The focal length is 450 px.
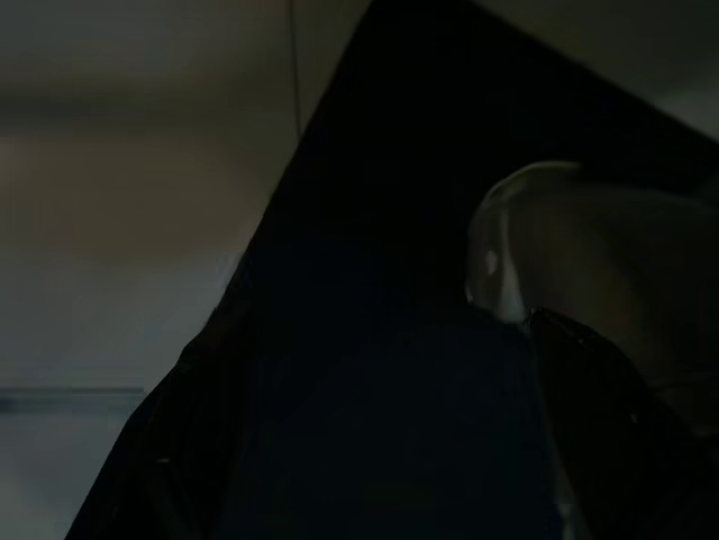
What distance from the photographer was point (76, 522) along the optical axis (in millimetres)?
60

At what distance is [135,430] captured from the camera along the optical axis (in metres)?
0.068

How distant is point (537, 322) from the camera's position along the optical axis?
13.2 centimetres

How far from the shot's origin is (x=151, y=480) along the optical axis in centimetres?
6.4

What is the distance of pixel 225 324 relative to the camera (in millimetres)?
97

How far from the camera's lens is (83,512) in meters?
0.059

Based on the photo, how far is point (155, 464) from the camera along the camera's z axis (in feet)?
0.210
